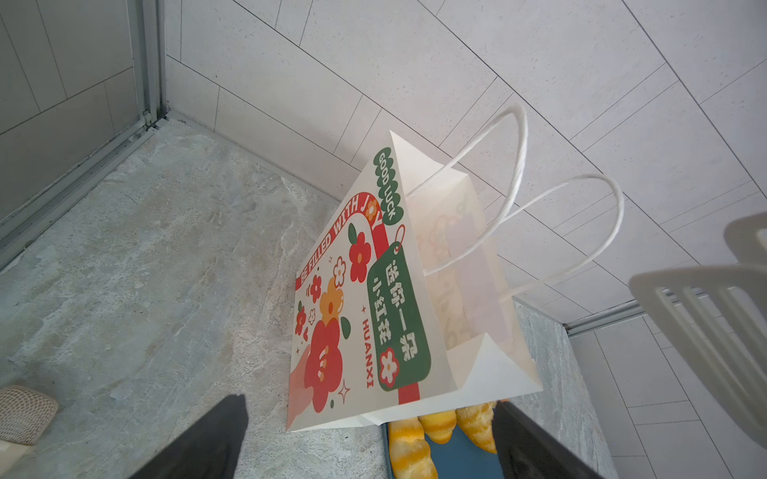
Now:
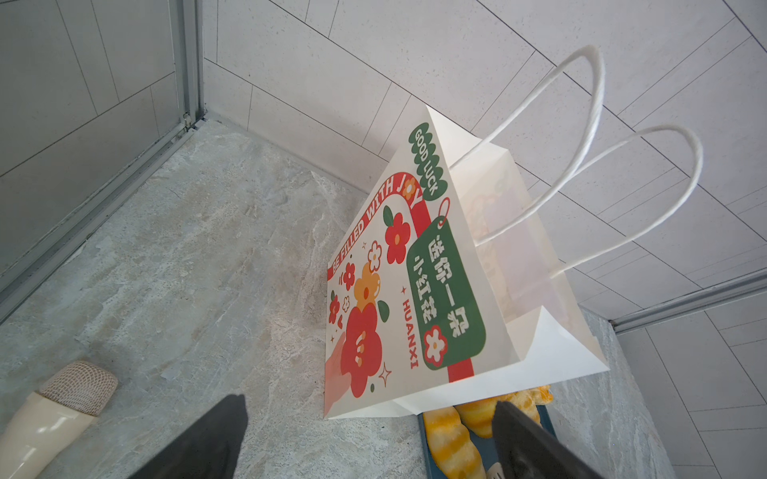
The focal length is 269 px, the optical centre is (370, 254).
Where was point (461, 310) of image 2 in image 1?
[412, 336]
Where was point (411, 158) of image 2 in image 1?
[374, 180]
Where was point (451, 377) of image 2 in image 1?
[400, 400]
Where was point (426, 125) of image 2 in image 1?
[388, 149]
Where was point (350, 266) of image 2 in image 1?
[317, 279]
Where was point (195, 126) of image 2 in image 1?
[156, 125]
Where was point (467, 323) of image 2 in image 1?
[416, 349]
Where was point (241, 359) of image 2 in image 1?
[200, 375]
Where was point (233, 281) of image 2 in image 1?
[193, 292]
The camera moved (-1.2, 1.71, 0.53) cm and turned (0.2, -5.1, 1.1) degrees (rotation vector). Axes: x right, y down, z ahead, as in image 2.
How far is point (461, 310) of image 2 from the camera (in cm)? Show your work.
In image 1: (412, 336)
Lens distortion: small
Corrected for the turn = (412, 336) rotated by (-0.2, 5.1, -1.1) degrees = (439, 337)
Parallax in y = 337 - 310 = 27 px
Pixels from centre = 337 - 254 = 83 px
Depth = (focal length × move down - pixels from centre × move ahead) / parallax = (269 × 1.71 - 83 × 0.53) / 27 = (459.99 - 43.99) / 27 = 416 / 27 = 15.4 cm
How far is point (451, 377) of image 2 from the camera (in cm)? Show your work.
In image 1: (400, 400)
Lens distortion: small, but non-square pixels can throw off triangulation
Depth by eye ≈ 15.8 cm
